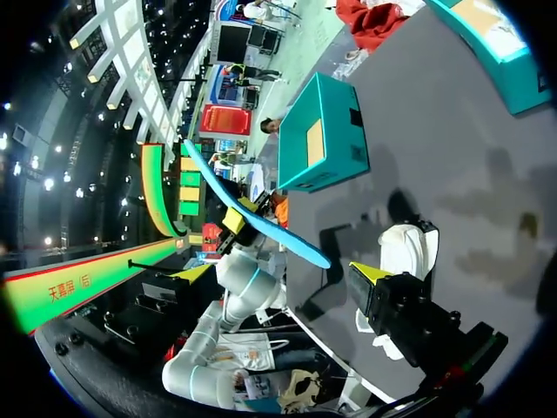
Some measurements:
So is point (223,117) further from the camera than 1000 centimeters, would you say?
nope

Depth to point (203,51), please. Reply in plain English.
The camera's distance to point (203,51) comes out to 618 centimeters.

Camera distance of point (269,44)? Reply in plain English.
Along the camera's viewing axis, point (269,44) is 412 centimeters out.

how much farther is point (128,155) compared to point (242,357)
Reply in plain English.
The depth offset of point (128,155) relative to point (242,357) is 404 centimeters.

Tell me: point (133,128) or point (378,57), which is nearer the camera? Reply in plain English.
Of point (378,57) and point (133,128), the one nearer the lens is point (378,57).

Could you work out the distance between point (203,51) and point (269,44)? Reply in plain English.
Measured point to point, point (203,51) and point (269,44) are 471 centimeters apart.

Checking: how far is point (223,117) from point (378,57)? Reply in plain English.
Point (378,57) lies at a distance from point (223,117) of about 772 centimeters.

